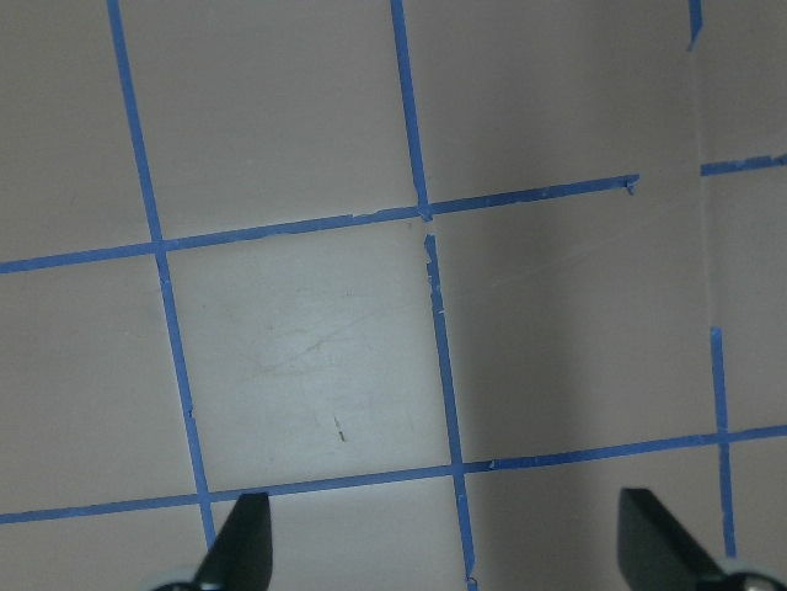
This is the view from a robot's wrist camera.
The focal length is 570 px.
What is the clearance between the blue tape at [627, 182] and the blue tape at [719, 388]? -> 0.14 m
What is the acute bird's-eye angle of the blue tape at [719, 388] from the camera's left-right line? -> 82°
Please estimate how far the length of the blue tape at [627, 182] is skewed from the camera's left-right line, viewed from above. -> 6°
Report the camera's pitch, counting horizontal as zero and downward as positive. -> 82°
